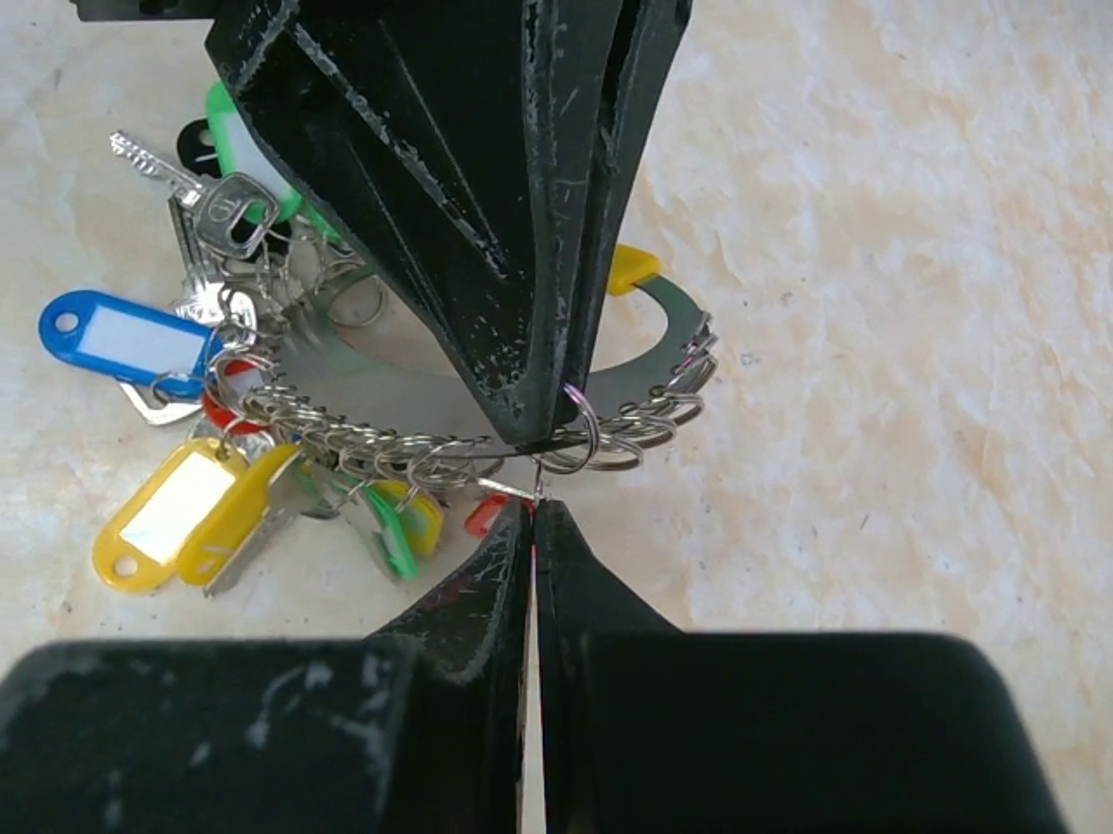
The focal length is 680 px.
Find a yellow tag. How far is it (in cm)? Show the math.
Pixel: (136, 548)
Edge pixels: (113, 586), (216, 440)
Size in pixels = sqrt((216 - 113)^2 + (586 - 440)^2) = 179 px
True size ≈ 4.8 cm
Depth = focal length * true size / size in pixels = 680 * 4.8 / 179 = 18.2 cm
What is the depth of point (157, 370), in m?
0.193
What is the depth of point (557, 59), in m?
0.087
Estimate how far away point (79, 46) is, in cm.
20.3
